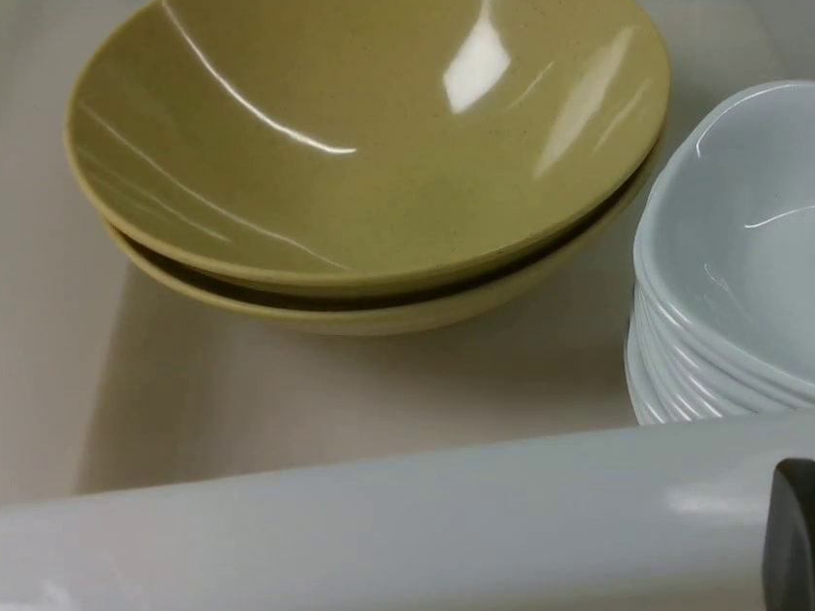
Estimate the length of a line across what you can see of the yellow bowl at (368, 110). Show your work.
Actual span ~ 21.5 cm
Edges: (67, 121), (662, 121)
Apparent span = 662 - 67 = 595 px
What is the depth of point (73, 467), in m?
0.336
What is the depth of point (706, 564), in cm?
15.0
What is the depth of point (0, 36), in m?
0.336
